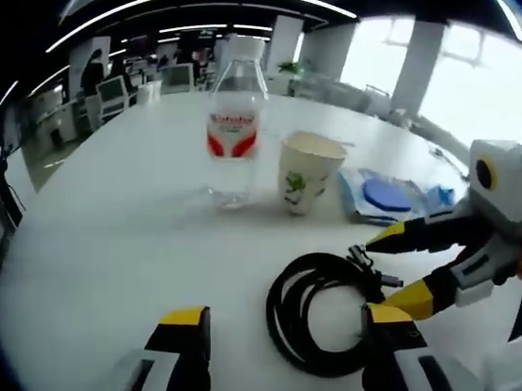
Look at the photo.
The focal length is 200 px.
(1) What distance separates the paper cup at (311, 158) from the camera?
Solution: 175mm
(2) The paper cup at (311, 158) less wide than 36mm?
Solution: no
